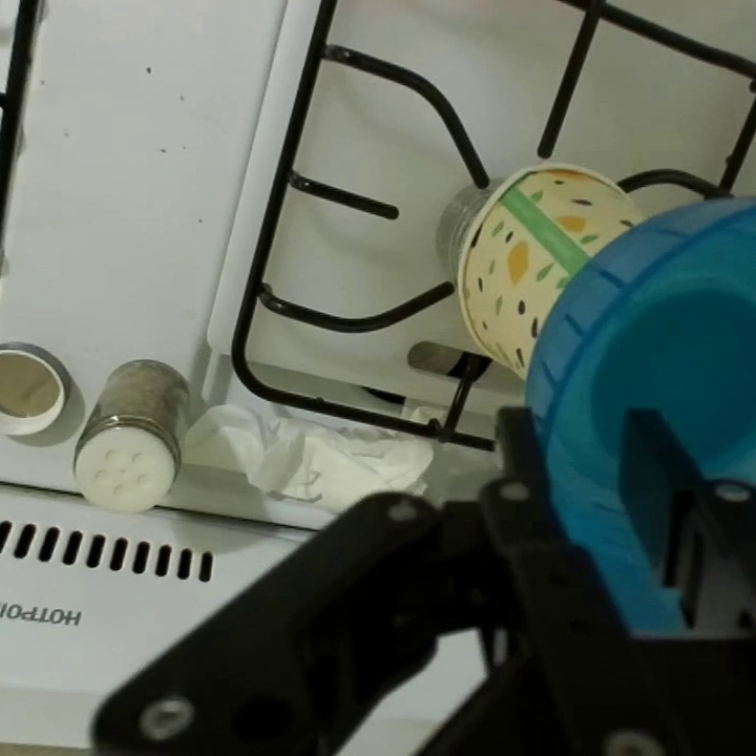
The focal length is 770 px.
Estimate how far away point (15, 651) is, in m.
0.336
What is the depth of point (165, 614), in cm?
37.2
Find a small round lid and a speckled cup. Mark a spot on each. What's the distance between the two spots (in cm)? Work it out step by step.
Small round lid: pixel (125, 465), depth: about 32.1 cm
Speckled cup: pixel (522, 232), depth: about 27.1 cm
Difference in the image plane: about 18.2 cm
Depth difference = 32.1 - 27.1 = 5.0 cm
Straight-line distance = sqrt(difference in the image plane^2 + depth difference^2) = sqrt(18.2^2 + 5.0^2) = 18.9 cm
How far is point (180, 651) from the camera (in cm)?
9.0
